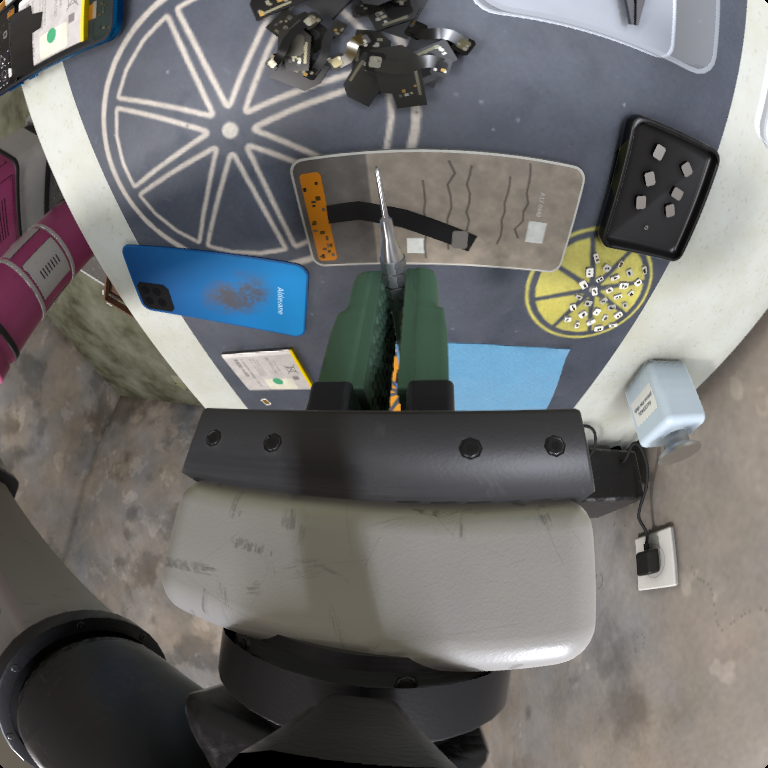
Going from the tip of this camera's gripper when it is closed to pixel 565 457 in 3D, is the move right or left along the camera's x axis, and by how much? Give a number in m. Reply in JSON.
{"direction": "right", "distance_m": 0.030}

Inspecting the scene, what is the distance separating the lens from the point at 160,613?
127.6cm

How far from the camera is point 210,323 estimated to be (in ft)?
0.844

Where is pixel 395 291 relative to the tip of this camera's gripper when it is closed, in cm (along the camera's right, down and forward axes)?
(-0.3, -0.2, -1.4)

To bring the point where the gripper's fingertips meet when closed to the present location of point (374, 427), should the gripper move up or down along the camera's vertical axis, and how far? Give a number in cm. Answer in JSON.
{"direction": "down", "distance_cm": 4.0}

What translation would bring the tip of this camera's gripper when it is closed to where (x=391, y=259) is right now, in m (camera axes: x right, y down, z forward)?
(-0.004, -0.011, -0.024)

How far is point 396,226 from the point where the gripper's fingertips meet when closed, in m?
0.073

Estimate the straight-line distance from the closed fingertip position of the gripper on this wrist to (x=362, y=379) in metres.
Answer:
0.053

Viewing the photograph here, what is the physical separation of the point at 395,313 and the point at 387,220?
38 millimetres

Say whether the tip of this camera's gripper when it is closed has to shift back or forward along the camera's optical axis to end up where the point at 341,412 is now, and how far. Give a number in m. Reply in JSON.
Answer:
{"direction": "back", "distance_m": 0.055}

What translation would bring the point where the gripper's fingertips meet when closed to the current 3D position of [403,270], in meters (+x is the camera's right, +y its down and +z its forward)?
(0.000, -0.008, -0.020)

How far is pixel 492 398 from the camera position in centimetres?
31.4

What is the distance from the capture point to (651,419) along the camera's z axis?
0.226 meters

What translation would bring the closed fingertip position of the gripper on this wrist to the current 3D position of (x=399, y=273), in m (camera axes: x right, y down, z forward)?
(-0.001, -0.007, -0.020)

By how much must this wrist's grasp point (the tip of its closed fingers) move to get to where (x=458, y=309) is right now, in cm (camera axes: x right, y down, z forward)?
(4.6, -2.2, 9.7)

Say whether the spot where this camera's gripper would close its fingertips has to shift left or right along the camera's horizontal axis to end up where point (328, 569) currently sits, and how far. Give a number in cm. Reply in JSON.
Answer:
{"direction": "left", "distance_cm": 1.7}

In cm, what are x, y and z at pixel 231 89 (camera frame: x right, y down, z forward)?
(-7.7, -14.9, 10.4)

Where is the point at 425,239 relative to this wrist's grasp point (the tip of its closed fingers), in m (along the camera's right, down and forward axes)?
(0.018, -0.054, 0.049)
